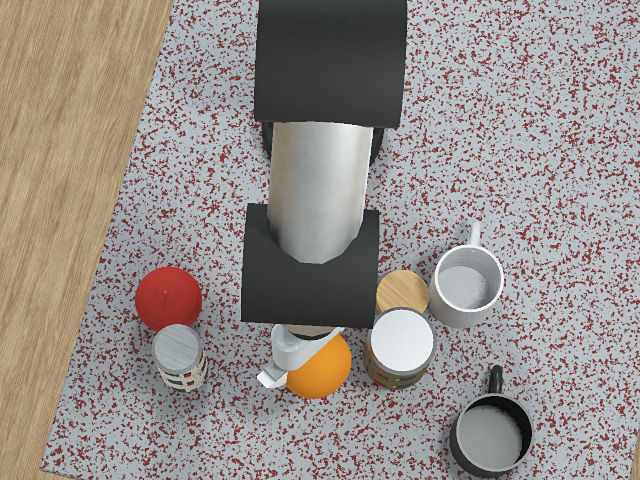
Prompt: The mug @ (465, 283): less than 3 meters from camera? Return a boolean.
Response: True

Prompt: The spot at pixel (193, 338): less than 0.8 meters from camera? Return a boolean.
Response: False

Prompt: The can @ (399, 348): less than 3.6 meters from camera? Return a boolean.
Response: True

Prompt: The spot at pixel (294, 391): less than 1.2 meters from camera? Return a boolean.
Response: False

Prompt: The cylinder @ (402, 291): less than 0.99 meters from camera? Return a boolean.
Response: False

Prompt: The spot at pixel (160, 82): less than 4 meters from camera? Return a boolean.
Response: True

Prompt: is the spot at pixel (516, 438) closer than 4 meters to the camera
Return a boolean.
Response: True

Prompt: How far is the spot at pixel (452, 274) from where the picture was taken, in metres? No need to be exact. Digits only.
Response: 1.8

